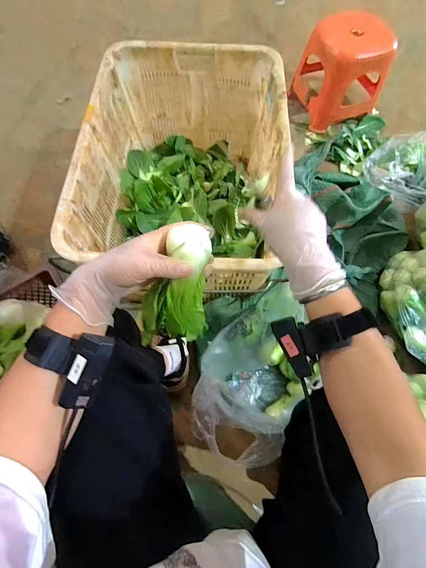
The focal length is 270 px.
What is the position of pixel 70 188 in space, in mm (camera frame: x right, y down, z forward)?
(-291, -195, 560)

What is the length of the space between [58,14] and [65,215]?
156.0 centimetres

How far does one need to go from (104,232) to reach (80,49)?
1.195 m

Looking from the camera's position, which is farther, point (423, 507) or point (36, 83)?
point (36, 83)

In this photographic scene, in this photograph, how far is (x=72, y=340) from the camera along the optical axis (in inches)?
10.89

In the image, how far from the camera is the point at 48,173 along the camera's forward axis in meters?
1.071

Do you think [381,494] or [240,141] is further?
[240,141]

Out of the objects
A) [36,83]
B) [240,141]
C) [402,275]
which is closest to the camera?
[402,275]

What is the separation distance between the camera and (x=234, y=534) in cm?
35.8

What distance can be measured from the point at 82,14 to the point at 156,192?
1353mm

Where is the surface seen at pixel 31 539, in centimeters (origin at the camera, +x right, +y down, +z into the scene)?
(-14.6, 20.6, 22.0)

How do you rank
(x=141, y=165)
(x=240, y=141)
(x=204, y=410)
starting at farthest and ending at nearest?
(x=240, y=141) > (x=141, y=165) > (x=204, y=410)

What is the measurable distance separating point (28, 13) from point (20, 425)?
6.505 feet

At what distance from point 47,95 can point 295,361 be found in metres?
1.494

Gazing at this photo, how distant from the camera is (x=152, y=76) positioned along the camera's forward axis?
0.811 metres

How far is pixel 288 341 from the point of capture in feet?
1.042

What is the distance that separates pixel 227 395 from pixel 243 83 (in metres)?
0.891

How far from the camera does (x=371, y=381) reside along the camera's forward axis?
257 millimetres

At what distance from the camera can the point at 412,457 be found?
0.757 feet

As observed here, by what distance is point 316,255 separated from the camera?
0.307 metres

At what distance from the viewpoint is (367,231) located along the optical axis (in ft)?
2.970

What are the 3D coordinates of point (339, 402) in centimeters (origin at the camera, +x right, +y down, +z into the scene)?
(13.1, 12.2, 28.2)

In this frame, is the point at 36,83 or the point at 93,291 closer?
the point at 93,291
